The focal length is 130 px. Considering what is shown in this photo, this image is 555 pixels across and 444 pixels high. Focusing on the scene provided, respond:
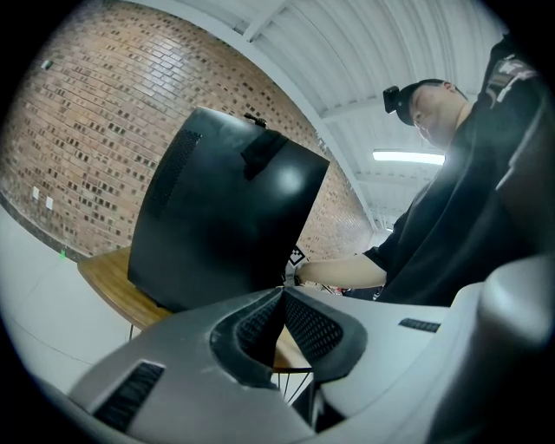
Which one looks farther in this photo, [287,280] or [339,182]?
[339,182]

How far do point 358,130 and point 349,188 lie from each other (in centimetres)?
126.4

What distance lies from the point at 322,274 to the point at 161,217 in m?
0.45

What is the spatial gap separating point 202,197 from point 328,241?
269.9 cm

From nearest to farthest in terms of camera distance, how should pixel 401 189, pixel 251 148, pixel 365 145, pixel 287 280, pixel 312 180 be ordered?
1. pixel 251 148
2. pixel 312 180
3. pixel 287 280
4. pixel 365 145
5. pixel 401 189

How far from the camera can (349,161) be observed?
2.65 metres

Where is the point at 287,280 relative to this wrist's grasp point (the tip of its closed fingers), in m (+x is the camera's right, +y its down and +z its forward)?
(0.016, 0.157, 0.314)

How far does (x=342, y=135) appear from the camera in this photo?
6.661 ft

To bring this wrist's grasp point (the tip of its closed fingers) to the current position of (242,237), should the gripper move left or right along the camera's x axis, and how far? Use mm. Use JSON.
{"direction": "left", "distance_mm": 80}

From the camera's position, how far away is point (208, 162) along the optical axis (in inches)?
9.04

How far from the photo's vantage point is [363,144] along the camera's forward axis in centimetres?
196.6

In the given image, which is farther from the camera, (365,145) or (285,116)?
(365,145)

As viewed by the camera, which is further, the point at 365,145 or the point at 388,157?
the point at 365,145

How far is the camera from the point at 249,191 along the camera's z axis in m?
0.24

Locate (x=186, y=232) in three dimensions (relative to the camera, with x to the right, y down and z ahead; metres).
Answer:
(-0.187, 0.027, 0.226)

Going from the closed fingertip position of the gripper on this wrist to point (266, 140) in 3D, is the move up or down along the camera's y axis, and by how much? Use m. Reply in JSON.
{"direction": "up", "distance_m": 0.205}

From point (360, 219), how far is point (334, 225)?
1.63m

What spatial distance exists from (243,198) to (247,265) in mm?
131

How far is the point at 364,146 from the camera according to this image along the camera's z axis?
6.624ft

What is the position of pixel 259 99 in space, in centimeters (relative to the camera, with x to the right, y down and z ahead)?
(-22.0, -128.2, 109.7)

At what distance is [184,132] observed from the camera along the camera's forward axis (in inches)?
8.66

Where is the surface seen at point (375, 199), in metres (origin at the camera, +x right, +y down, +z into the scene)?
(2.975, -0.633, 3.532)

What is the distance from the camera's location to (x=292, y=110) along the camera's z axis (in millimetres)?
1365

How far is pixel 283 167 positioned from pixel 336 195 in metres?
2.41

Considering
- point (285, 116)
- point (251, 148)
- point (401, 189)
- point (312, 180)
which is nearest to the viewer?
point (251, 148)

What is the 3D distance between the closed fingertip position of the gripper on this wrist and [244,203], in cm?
17.3

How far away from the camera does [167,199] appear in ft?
0.72
